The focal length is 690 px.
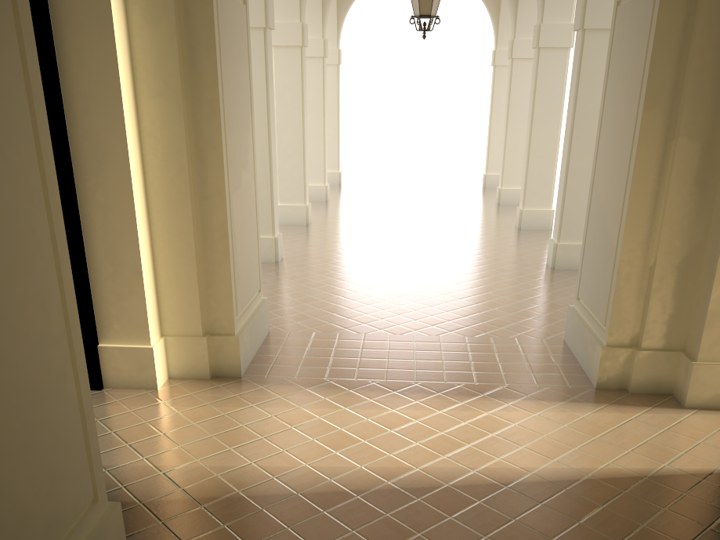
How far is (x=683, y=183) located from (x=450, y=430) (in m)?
2.91

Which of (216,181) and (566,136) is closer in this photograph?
(216,181)

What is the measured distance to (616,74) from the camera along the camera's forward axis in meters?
6.93

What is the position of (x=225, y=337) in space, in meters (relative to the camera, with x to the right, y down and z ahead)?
(-1.32, 0.66, 6.73)

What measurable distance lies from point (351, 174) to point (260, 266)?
62.4 feet

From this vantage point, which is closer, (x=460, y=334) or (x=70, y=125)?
(x=70, y=125)

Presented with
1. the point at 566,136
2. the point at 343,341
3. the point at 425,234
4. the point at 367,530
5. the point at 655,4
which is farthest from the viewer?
the point at 425,234

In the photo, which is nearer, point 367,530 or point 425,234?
point 367,530

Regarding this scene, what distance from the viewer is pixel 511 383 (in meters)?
6.70

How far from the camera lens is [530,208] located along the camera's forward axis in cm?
1528

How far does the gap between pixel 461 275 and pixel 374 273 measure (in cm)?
138

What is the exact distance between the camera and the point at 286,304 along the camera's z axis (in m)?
9.41

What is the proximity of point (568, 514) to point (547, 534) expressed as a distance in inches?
12.3

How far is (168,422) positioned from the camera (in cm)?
579

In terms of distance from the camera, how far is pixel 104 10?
5812 mm

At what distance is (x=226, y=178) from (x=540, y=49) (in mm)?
10062

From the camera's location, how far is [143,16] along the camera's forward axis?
609cm

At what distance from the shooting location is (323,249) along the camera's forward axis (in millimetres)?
13040

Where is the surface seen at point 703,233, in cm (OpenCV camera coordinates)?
(302, -31, 616)

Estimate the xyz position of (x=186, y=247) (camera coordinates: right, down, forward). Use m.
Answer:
(-1.61, -0.20, 6.51)

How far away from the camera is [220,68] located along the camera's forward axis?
21.0 ft

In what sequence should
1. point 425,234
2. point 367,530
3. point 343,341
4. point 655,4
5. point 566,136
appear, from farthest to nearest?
point 425,234, point 566,136, point 343,341, point 655,4, point 367,530

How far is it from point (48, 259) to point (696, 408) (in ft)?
18.1
